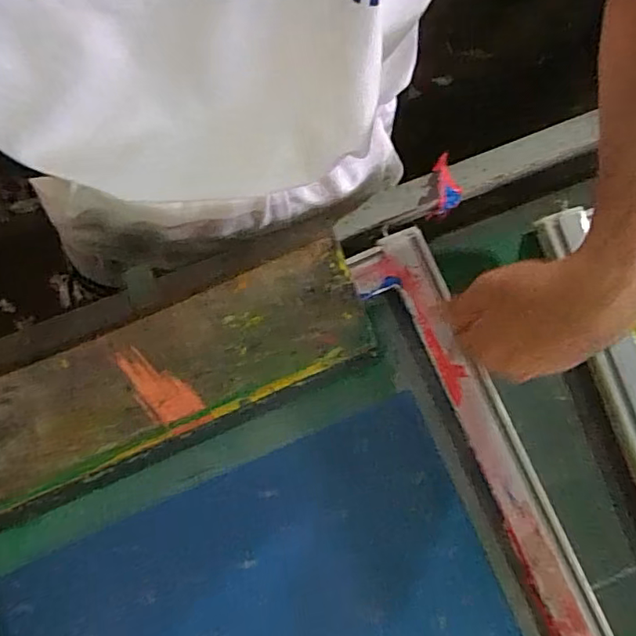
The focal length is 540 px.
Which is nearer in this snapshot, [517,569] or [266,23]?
[266,23]

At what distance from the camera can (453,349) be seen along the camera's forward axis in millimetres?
477

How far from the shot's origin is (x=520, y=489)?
0.473 m

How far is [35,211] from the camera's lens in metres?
1.478

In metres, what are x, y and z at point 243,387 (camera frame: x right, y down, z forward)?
(-0.063, 0.057, 0.474)

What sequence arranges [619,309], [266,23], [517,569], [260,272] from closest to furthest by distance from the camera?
[266,23], [619,309], [260,272], [517,569]

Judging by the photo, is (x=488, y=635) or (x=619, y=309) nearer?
(x=619, y=309)

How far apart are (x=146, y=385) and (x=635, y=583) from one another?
17.56 inches

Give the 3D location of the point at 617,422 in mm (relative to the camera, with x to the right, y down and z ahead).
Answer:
(263, 90, 482)

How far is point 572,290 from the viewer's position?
317 millimetres

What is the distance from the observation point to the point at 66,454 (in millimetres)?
466

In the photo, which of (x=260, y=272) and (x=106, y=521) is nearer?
(x=260, y=272)

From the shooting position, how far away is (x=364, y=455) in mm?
501

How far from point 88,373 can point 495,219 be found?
1.296 feet

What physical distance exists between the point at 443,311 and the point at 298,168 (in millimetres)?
192

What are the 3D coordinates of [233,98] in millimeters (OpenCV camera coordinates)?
(-50, -131, 311)

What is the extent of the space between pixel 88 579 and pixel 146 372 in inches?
7.47

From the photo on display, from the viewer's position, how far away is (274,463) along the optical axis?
500 mm

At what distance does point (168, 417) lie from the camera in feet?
1.540

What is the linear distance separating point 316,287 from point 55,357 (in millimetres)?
212

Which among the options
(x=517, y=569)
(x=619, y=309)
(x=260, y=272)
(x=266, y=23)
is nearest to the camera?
(x=266, y=23)

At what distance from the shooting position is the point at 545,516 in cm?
47.4

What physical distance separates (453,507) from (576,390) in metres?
0.153
